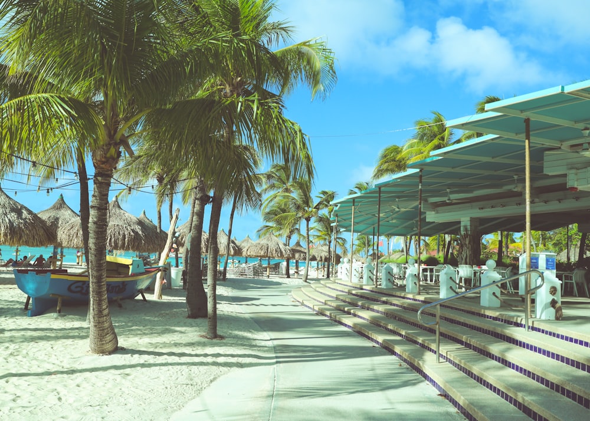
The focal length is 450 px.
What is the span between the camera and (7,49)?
614 centimetres

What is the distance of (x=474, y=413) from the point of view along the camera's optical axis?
4.02 m

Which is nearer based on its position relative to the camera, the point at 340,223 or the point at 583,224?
the point at 583,224

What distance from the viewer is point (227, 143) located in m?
7.07

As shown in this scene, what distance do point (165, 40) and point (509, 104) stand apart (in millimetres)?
4670

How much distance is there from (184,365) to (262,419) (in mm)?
2472

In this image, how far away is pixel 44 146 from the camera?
5.57 meters

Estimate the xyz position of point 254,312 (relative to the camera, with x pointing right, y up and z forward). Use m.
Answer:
(-1.15, -2.90, 12.81)

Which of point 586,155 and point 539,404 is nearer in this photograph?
point 539,404

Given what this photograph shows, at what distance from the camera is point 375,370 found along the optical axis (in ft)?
20.2

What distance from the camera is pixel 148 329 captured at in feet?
29.0

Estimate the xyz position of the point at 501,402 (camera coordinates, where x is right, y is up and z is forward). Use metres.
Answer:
(1.90, -1.76, 4.14)

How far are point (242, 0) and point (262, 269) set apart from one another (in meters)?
26.3

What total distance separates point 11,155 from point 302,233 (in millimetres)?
33332

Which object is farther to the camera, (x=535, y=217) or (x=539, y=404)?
(x=535, y=217)

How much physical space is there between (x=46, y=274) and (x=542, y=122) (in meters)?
10.1

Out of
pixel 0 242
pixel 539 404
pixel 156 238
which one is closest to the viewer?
pixel 539 404

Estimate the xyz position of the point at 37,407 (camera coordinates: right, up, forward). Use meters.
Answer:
(-2.60, -1.98, 4.55)

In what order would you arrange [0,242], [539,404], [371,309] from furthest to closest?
[0,242]
[371,309]
[539,404]

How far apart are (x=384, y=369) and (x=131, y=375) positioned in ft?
10.9

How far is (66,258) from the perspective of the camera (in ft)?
219

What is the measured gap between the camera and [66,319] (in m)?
9.52

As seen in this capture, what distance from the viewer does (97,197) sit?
260 inches
